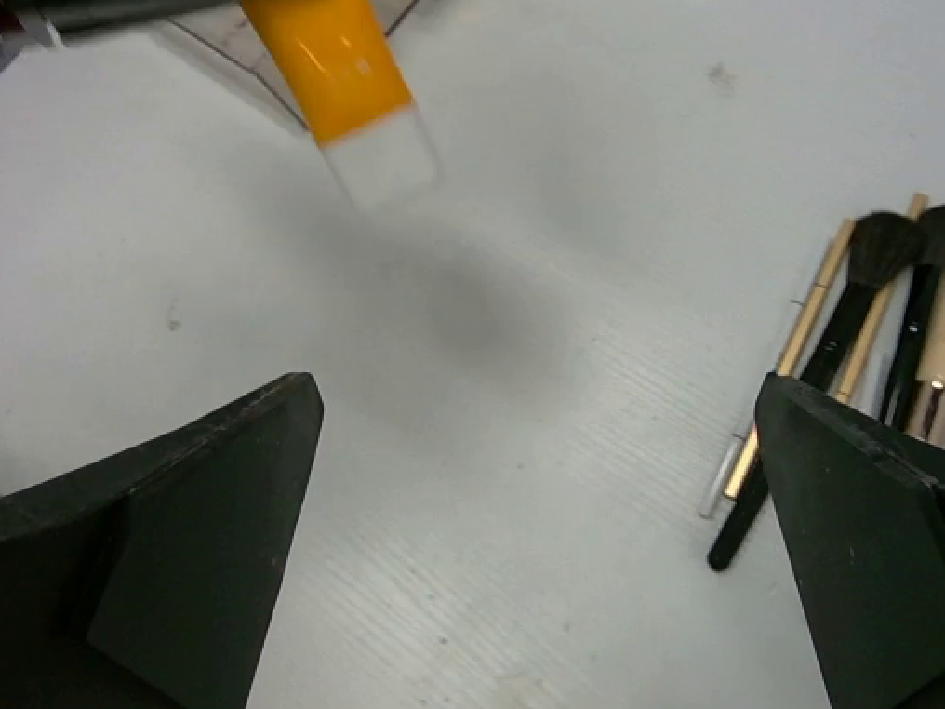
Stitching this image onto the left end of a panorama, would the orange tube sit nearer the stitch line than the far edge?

no

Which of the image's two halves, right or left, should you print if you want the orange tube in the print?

left

